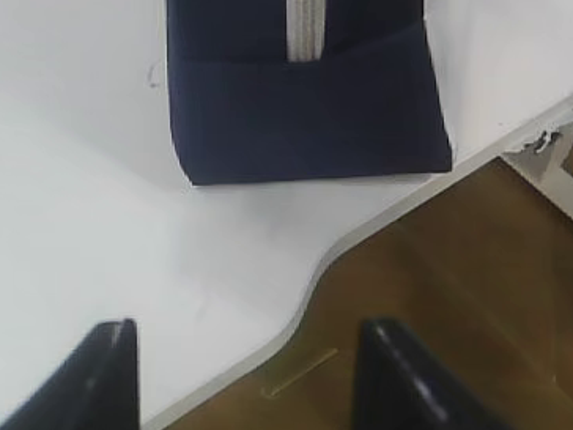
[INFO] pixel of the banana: Not in view
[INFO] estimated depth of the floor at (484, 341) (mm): 1175
